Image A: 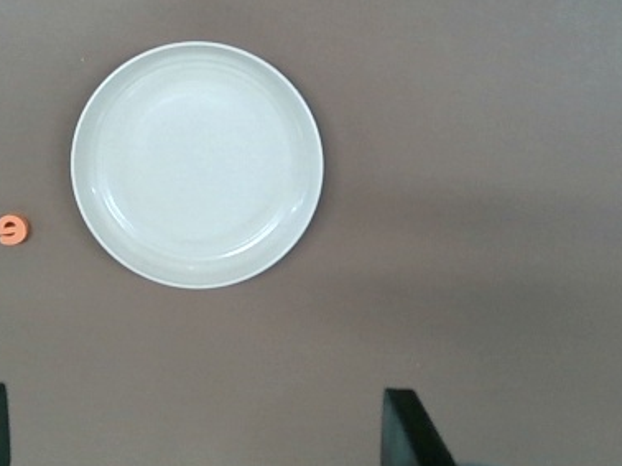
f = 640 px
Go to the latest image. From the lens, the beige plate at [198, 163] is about 52 centimeters away.
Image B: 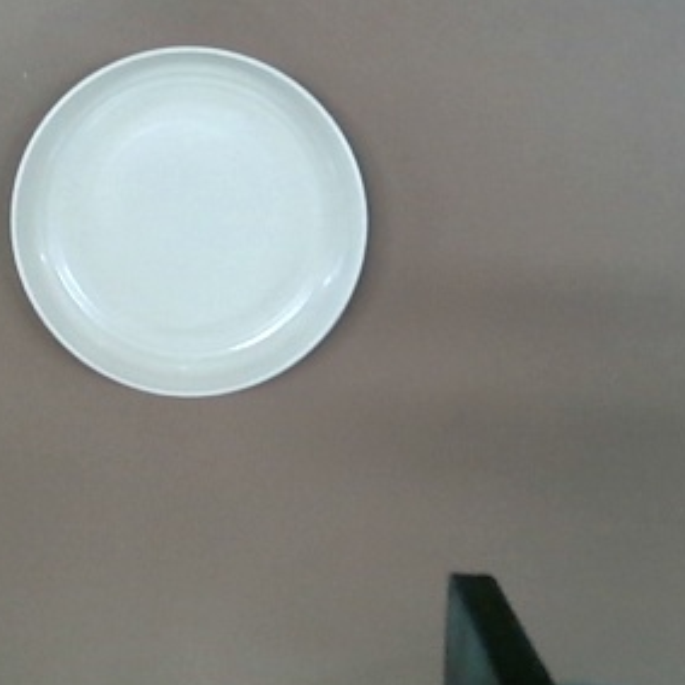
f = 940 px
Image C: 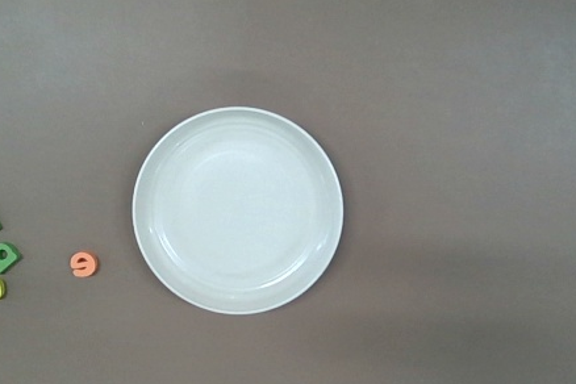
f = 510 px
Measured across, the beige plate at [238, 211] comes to 20 centimeters.
